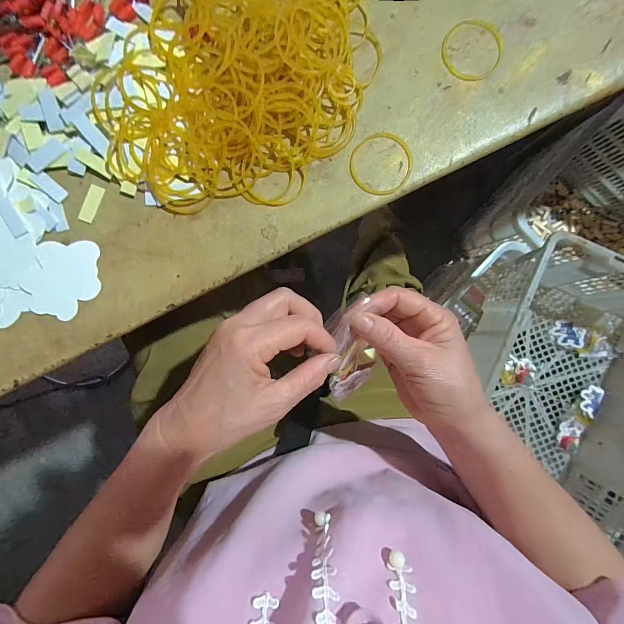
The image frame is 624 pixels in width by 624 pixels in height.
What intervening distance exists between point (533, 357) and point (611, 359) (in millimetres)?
150

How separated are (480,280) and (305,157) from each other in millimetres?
818

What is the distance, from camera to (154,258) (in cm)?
25.3

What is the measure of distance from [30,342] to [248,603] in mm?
241

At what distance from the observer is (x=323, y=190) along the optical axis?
25.7 centimetres

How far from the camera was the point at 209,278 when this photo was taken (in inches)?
10.00

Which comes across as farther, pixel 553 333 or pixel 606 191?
pixel 606 191

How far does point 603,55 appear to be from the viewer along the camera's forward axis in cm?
25.8

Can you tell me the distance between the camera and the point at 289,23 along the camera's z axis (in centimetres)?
23.4

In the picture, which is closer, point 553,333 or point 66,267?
point 66,267

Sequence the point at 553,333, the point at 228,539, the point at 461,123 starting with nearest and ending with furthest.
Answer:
the point at 228,539, the point at 461,123, the point at 553,333

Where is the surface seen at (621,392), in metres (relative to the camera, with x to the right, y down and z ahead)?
(0.614, 0.160, 0.647)

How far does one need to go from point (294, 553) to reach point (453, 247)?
97.3 cm

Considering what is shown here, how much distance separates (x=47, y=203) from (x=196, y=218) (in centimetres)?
11.2

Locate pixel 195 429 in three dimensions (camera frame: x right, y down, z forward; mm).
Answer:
(-73, 74, 204)

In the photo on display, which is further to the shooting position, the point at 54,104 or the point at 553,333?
the point at 553,333

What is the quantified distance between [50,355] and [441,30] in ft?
1.29

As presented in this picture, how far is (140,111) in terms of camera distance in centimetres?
24.1

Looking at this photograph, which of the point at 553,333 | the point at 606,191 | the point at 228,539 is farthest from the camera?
the point at 606,191

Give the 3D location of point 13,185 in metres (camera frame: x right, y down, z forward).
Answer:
(-0.224, -0.095, 0.245)

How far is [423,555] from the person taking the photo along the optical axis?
221mm

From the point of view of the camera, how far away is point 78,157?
24.5 centimetres

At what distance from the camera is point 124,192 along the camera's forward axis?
0.25 m
